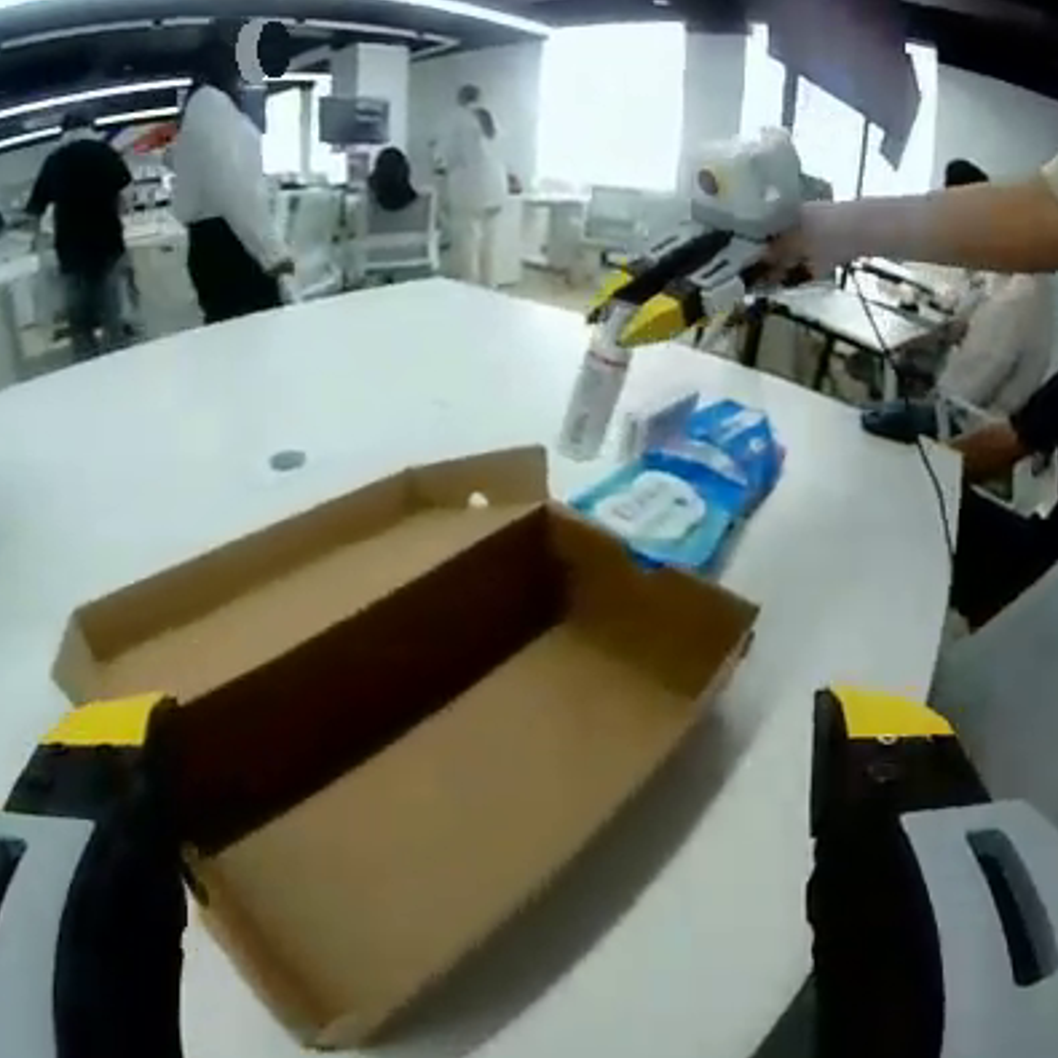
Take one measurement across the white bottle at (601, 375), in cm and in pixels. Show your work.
Physical span ≈ 11.7 cm
Edge pixels: (574, 459), (624, 306)
Span in the image = √((624 − 574)² + (459 − 306)²) = 161 px
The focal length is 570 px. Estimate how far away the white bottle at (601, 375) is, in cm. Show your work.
Depth = focal length × physical span ÷ span in the image = 570 × 11.7 ÷ 161 = 41.4 cm
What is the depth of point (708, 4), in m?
3.512
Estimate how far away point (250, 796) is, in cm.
23.8
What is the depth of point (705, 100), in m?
4.046
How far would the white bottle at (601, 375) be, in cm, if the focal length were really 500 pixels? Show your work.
Depth = focal length × physical span ÷ span in the image = 500 × 11.7 ÷ 161 = 36.3 cm
